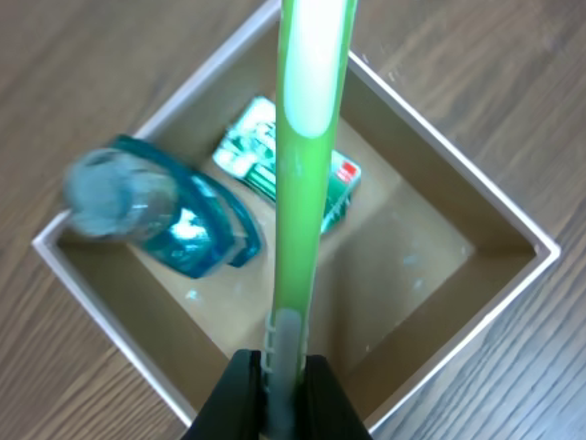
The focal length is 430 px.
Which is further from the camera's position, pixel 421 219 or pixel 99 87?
pixel 99 87

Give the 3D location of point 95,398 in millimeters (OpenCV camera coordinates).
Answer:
(-149, 134, 317)

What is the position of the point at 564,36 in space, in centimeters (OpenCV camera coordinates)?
(19.0, -12.9, 30.8)

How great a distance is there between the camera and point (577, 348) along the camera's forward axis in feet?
0.974

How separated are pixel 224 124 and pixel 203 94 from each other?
2.32 inches

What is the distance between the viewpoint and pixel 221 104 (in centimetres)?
25.7

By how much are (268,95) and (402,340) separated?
0.623 feet

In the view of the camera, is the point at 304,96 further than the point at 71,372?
No

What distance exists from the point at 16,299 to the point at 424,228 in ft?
1.025

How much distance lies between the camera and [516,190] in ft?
0.999

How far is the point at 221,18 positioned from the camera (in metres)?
0.327

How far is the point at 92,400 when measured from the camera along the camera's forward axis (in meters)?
0.318

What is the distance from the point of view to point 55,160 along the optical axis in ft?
1.085

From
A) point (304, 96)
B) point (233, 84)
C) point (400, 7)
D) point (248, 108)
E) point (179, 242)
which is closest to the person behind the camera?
point (304, 96)

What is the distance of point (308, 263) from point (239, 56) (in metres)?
0.179

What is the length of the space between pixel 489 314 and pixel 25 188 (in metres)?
0.335

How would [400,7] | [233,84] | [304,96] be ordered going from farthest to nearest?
[400,7], [233,84], [304,96]

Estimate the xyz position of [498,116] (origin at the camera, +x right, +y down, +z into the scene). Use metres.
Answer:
(0.144, -0.073, 0.308)

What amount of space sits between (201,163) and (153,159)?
12.2cm

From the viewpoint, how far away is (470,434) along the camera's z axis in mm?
299

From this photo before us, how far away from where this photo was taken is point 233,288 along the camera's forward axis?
314mm

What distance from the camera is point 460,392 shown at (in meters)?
0.300

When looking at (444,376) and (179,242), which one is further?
(444,376)
